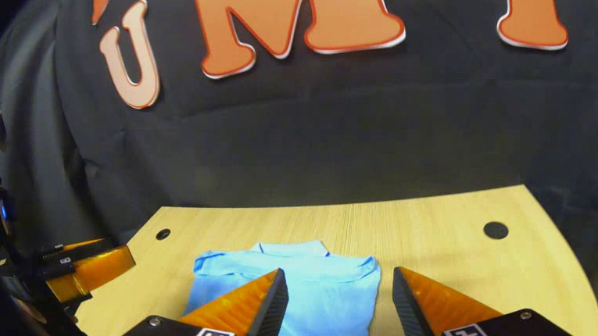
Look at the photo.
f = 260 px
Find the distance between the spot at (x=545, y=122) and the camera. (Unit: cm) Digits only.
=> 28.7
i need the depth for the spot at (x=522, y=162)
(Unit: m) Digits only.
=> 0.368
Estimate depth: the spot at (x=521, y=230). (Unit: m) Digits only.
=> 0.313
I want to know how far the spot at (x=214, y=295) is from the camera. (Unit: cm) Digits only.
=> 39.3
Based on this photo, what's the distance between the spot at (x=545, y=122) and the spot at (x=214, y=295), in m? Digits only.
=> 0.732
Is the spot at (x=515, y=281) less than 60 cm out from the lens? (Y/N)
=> Y
